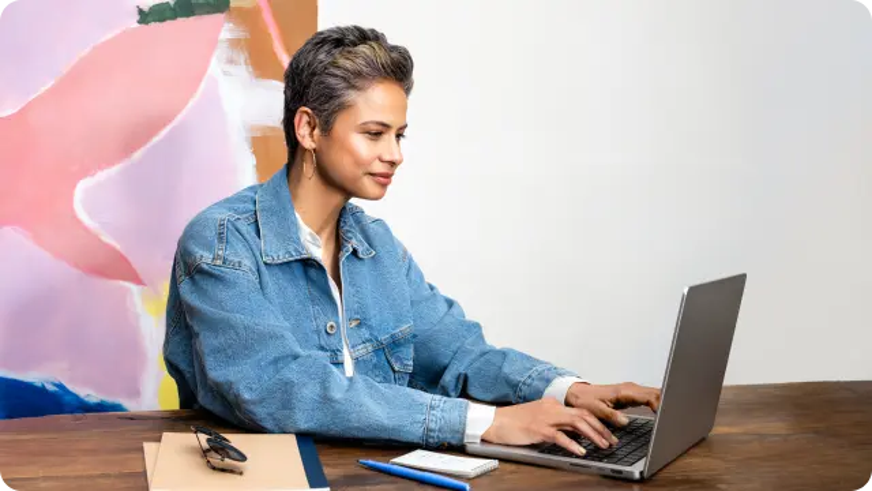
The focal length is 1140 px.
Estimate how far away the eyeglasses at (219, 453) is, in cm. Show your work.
Opposite edges: (191, 426), (243, 473)
Real span ~ 9.3 cm
Apparent span = sqrt((243 - 191)**2 + (473 - 426)**2) = 70 px
Distance = focal length * real span / apparent span = 1140 * 9.3 / 70 = 151.5 cm
